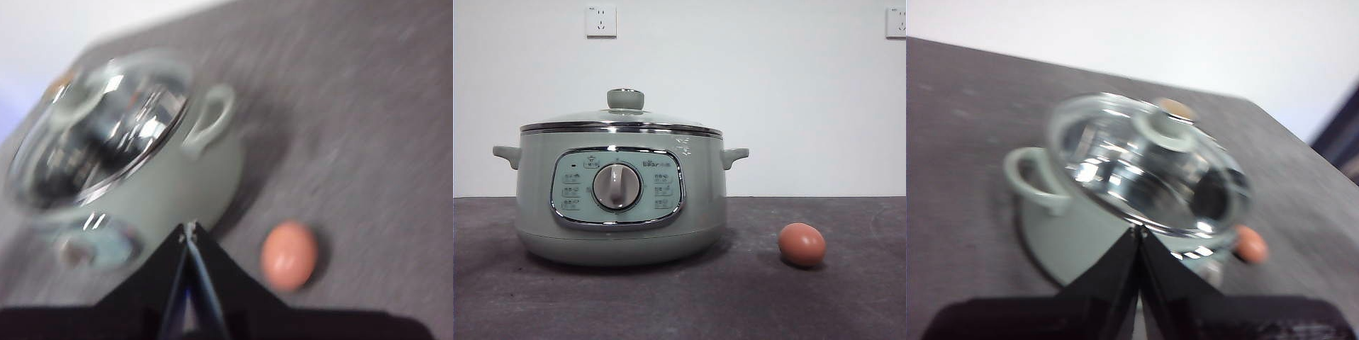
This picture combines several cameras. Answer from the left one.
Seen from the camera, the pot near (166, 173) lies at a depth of 33.6 cm.
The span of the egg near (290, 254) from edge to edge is 4.8 cm.
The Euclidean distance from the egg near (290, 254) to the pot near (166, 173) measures 12.4 cm.
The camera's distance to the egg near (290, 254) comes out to 31.4 cm.
